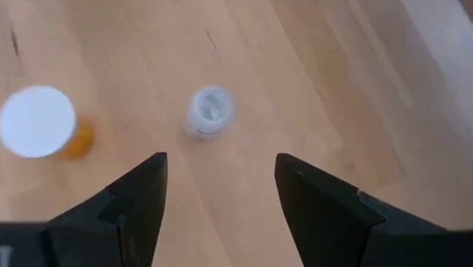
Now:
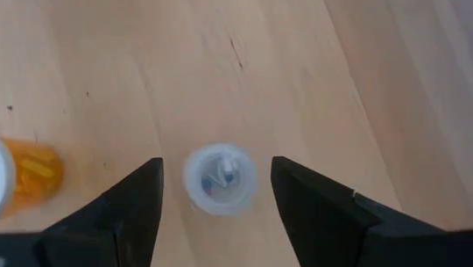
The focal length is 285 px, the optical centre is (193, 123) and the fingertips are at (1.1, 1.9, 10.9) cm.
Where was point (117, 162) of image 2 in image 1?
[135, 124]
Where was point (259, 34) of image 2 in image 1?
[226, 26]
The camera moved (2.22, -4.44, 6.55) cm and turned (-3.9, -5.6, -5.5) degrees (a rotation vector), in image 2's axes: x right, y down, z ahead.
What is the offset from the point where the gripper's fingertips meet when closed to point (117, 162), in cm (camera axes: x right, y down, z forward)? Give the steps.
In image 1: (135, 124)
Lens distortion: small
With the camera's turn undone = (135, 124) rotated by (3.9, 5.6, 5.5) degrees = (164, 101)
Shift in y = 101 - 162 = -61 px
Pixels from centre = 101 - 123 = -22 px
Depth = (focal length * move down - pixels from centre * move ahead) / shift = (285 * (-4.44) - (-22) * 6.55) / (-61) = (-1265.4 - (-144.1)) / (-61) = -1121.3 / (-61) = 18.4 cm
Right of the camera = (x - centre x) * depth / focal length = (117 - 193) * 18.4 / 285 = -4.9 cm
Down from the camera = (y - centre y) * depth / focal length = (162 - 123) * 18.4 / 285 = 2.5 cm
From the fingertips = (right, down, depth) - fingertips = (-4.9, 2.5, 18.4) - (1.1, 1.9, 10.9) = (-6.0, 0.6, 7.5) cm
If I closed now, would that point be between the fingertips? no
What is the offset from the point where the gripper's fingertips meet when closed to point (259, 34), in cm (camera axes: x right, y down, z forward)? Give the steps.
In image 1: (226, 26)
Lens distortion: small
With the camera's turn undone = (226, 26) rotated by (3.9, 5.6, 5.5) degrees = (266, 7)
Shift in y = 7 - 34 = -27 px
Pixels from centre = 7 - 123 = -116 px
Depth = (focal length * move down - pixels from centre * move ahead) / shift = (285 * (-4.44) - (-116) * 6.55) / (-27) = (-1265.4 - (-759.8)) / (-27) = -505.6 / (-27) = 18.7 cm
Right of the camera = (x - centre x) * depth / focal length = (259 - 193) * 18.7 / 285 = 4.3 cm
Down from the camera = (y - centre y) * depth / focal length = (34 - 123) * 18.7 / 285 = -5.8 cm
From the fingertips = (right, down, depth) - fingertips = (4.3, -5.8, 18.7) - (1.1, 1.9, 10.9) = (3.2, -7.7, 7.8) cm
If I closed now, would that point be between the fingertips? no
